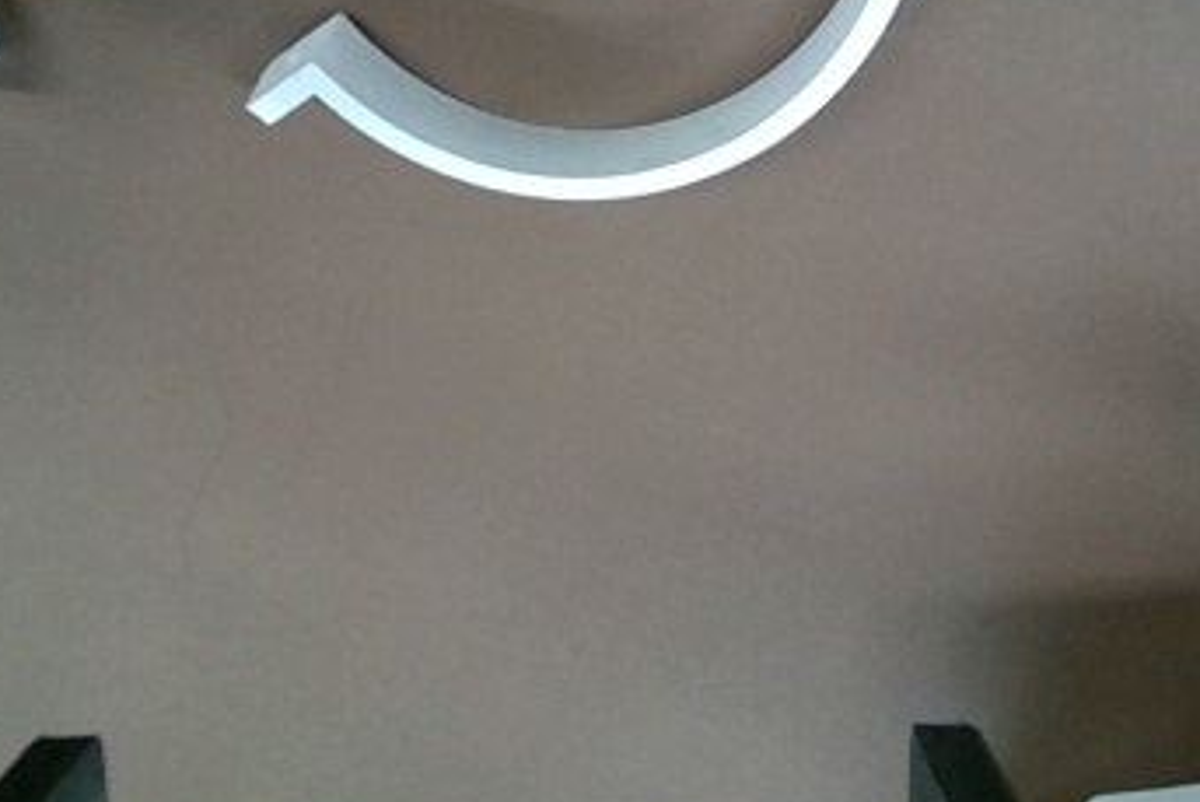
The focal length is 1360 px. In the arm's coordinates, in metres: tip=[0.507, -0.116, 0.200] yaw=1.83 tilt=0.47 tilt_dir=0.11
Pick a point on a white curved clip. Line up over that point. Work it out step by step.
White curved clip: at (495, 152)
Spot straight below the gripper: (620, 61)
Error right in the picture ~ -0.031 m
Error up in the picture ~ -0.020 m
Picture right, in the arm's axes = (cos(yaw), sin(yaw)) = (cos(1.83), sin(1.83)) = (-0.256, 0.967)
Picture up, in the arm's axes = (-sin(yaw), cos(yaw)) = (-0.967, -0.256)
Move = error right * picture right + error up * picture up = -0.031 * (-0.256, 0.967) + (-0.020) * (-0.967, -0.256) = (0.027, -0.025) m
Goal = tip + move = (0.507, -0.116) + (0.027, -0.025) = (0.534, -0.141) m
Distance to move = sqrt(0.027**2 + (-0.025)**2) = 0.037 m
Lined up already (within 0.02 m)? 0.037 >= 0.02, so no
